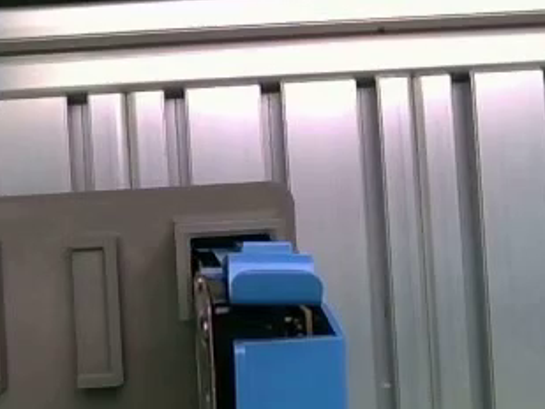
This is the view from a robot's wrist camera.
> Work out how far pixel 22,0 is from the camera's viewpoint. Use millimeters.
Roughly 1035 millimeters from the viewpoint.
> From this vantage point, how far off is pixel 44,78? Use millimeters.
Somewhere near 277 millimeters.
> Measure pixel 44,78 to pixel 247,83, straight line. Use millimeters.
I'd say 83 millimeters.
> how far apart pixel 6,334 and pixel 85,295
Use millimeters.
Roughly 37 millimeters.
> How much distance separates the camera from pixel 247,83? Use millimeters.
Around 288 millimeters.
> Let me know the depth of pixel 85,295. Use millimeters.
Approximately 264 millimeters.
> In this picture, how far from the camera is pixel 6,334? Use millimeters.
Around 267 millimeters.
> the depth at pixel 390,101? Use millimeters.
Roughly 294 millimeters from the viewpoint.
